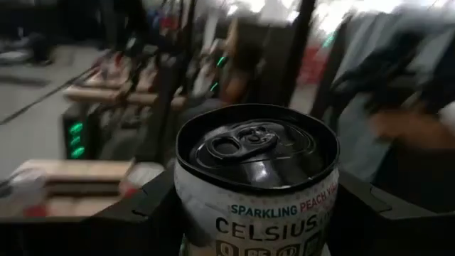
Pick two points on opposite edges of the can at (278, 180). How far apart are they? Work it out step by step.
True size ≈ 5.3 cm
Edge pixels: (174, 180), (337, 180)
Size in pixels = 337 − 174 = 163 px
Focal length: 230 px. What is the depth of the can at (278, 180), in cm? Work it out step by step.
Depth = focal length × true size ÷ size in pixels = 230 × 5.3 ÷ 163 = 7.5 cm
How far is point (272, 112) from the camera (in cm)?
9.8
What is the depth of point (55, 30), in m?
0.25
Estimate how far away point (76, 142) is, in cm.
191.2
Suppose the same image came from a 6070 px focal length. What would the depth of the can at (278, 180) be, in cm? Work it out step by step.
Depth = focal length × true size ÷ size in pixels = 6070 × 5.3 ÷ 163 = 197.4 cm
